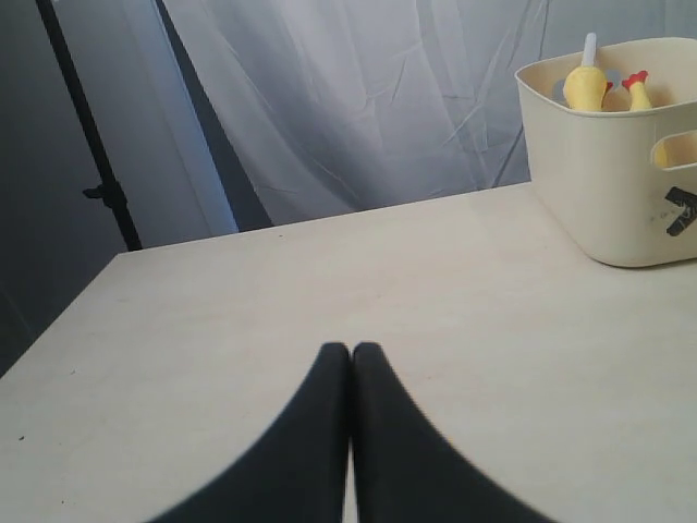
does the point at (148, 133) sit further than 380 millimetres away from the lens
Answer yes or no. Yes
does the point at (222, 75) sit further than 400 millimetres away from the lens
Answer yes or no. Yes
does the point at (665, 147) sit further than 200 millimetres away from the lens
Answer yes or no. Yes
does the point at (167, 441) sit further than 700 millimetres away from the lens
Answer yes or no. No
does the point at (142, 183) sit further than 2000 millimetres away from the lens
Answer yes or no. No
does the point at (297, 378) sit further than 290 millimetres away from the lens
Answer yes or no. Yes
